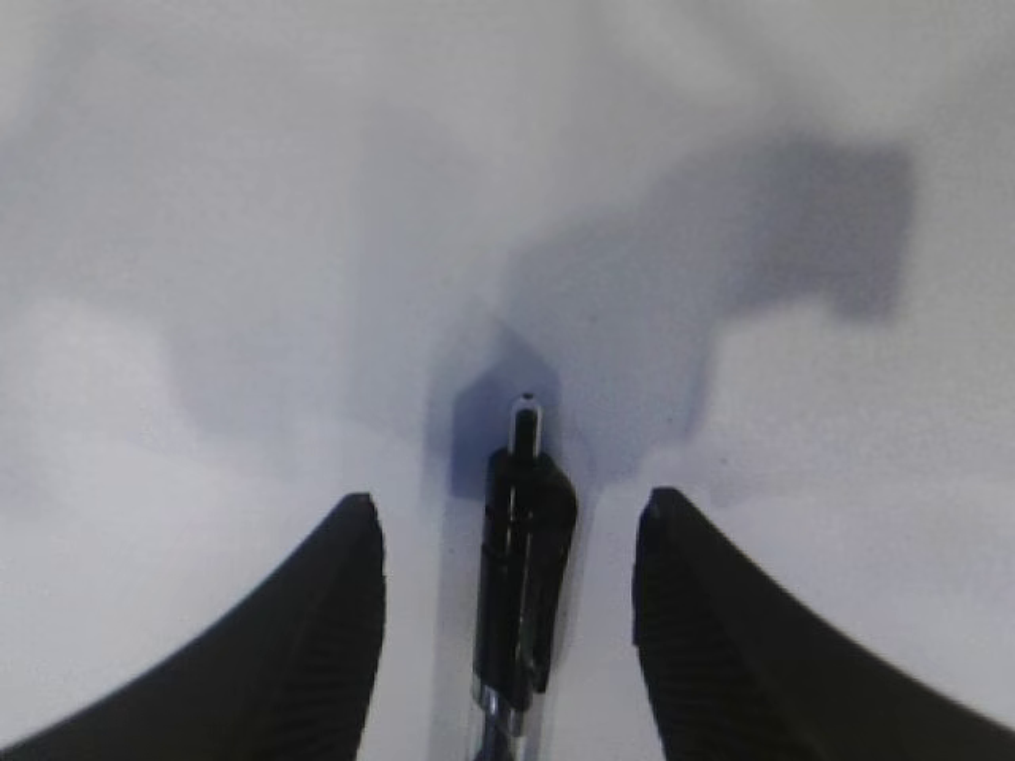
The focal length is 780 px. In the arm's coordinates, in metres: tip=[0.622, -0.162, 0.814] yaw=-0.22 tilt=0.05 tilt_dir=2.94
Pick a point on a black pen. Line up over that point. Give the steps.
Black pen: at (524, 588)
Going straight down, the gripper lands at: (504, 487)
Offset right in the picture: about 0.003 m
Offset up in the picture: about -0.019 m
Picture right, in the arm's axes = (cos(yaw), sin(yaw)) = (cos(-0.22), sin(-0.22)) = (0.976, -0.218)
Picture up, in the arm's axes = (-sin(yaw), cos(yaw)) = (0.218, 0.976)
Move = offset right * picture right + offset up * picture up = 0.003 * (0.976, -0.218) + (-0.019) * (0.218, 0.976) = (-0.001, -0.019) m
Goal = tip + move = (0.622, -0.162) + (-0.001, -0.019) = (0.621, -0.181) m
Distance to move = sqrt((-0.001)^2 + (-0.019)^2) = 0.019 m
Lined up before the move (within 0.02 m)? 0.019 < 0.02, so yes
